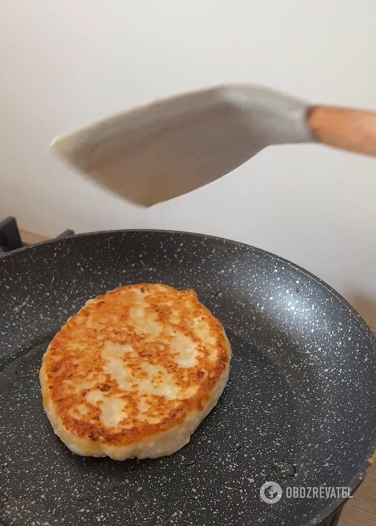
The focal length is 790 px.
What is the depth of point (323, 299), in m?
0.42
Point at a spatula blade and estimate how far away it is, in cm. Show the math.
Location: (175, 141)
Edges: (69, 164), (302, 113)
Size in pixels = √((302 - 69)² + (164 - 113)²) = 239 px
Real size ≈ 10.0 cm
Distance = focal length · real size / size in pixels = 790 · 10.0 / 239 = 33.1 cm
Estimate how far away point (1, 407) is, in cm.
37.9
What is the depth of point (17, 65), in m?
0.47
